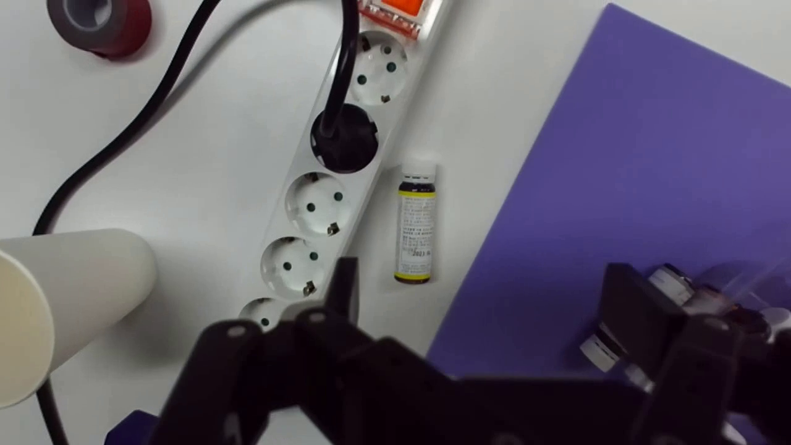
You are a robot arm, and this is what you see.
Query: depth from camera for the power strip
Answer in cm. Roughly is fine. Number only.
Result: 29
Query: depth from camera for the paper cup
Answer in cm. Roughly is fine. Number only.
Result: 25
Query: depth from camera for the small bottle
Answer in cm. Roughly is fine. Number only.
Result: 29
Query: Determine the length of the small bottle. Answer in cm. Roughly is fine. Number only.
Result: 8
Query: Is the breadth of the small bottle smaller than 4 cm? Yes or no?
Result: Yes.
